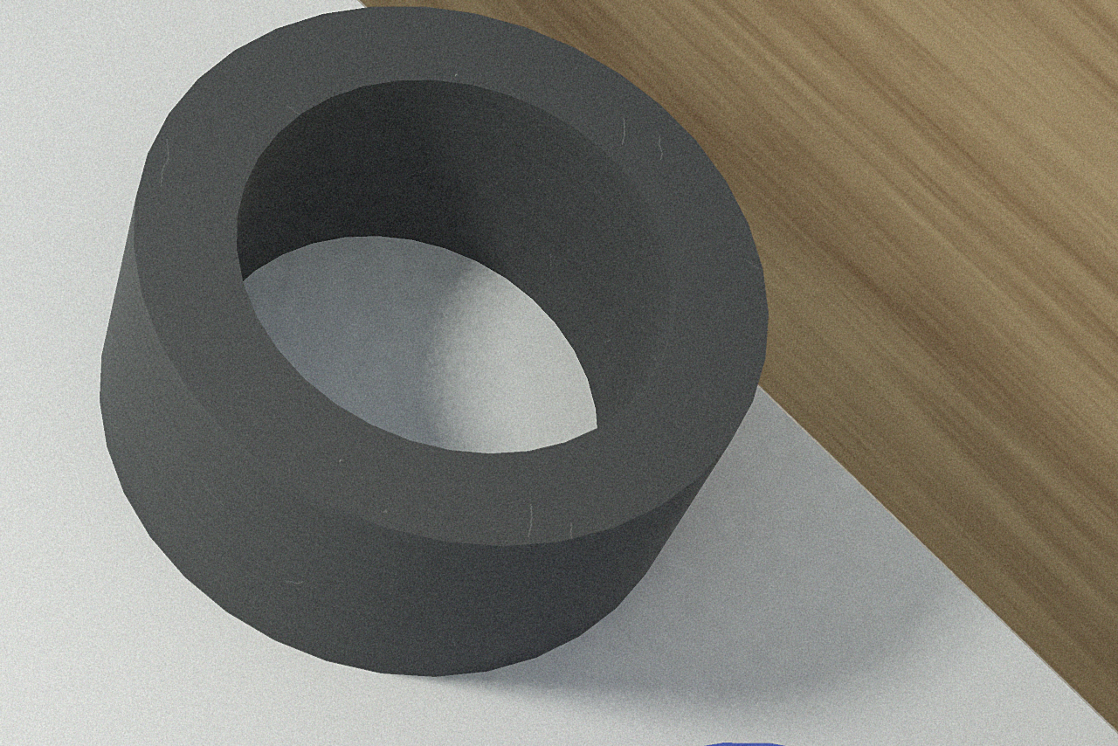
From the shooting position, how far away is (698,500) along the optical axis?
455mm

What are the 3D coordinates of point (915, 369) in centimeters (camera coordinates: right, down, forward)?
(13.8, -0.2, 94.0)

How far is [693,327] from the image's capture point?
415 millimetres

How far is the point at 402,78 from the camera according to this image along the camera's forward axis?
1.400 ft

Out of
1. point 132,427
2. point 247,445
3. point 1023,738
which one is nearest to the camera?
point 247,445

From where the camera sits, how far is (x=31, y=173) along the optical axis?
453mm

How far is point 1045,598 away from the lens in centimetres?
95.7

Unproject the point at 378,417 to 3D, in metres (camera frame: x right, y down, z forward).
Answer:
(-0.033, 0.008, 0.445)

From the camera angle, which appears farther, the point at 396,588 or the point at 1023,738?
the point at 1023,738

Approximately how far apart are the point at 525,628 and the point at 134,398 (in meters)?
0.076

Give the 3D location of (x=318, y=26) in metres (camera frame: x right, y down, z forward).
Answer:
(-0.042, -0.061, 0.428)

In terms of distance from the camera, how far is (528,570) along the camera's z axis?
1.284 feet

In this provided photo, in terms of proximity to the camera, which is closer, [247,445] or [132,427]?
[247,445]

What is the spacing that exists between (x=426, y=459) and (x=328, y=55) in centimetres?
8.2

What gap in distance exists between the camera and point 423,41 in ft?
1.419

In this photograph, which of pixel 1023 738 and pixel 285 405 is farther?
pixel 1023 738

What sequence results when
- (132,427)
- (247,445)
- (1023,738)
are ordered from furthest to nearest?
(1023,738) → (132,427) → (247,445)

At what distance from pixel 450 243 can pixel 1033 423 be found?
486 mm

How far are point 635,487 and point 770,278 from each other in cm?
58.4

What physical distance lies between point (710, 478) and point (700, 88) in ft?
1.645

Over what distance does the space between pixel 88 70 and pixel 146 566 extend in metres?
0.108

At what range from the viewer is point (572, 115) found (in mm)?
433

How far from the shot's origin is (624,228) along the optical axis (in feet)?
1.430
